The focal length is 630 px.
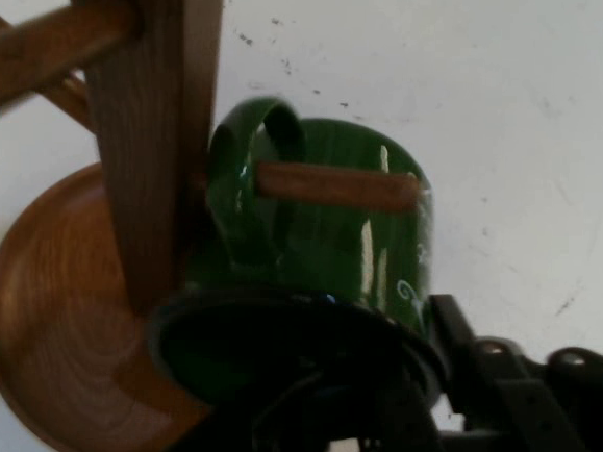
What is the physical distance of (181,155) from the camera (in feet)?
0.497

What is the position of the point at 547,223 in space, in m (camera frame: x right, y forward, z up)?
(0.138, 0.355, 0.001)

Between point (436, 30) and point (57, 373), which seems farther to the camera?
point (436, 30)

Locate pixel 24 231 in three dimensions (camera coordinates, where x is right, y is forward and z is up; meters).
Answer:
(-0.125, 0.288, -0.003)

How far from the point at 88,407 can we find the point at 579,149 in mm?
308

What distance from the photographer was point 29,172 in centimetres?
32.1

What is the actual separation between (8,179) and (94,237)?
0.061 meters

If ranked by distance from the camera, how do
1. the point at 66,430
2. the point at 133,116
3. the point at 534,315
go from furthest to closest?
the point at 534,315
the point at 66,430
the point at 133,116

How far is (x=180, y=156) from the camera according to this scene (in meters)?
0.151

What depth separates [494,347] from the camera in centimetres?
13.8

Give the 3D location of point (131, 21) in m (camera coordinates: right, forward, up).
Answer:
(-0.030, 0.111, 0.036)

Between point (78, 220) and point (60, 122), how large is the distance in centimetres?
6.8

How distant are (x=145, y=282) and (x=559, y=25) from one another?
34.2 cm

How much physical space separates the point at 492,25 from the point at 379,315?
0.335 meters

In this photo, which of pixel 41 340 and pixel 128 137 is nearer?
pixel 128 137

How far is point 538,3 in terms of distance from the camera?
43.7cm

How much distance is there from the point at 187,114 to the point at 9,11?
28.2 centimetres

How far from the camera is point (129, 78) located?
5.10 inches

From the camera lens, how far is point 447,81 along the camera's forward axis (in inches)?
15.43

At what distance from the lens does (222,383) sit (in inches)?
7.41

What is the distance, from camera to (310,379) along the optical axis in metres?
0.135

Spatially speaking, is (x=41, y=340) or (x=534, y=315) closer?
(x=41, y=340)

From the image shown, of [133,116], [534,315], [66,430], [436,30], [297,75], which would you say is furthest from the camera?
[436,30]
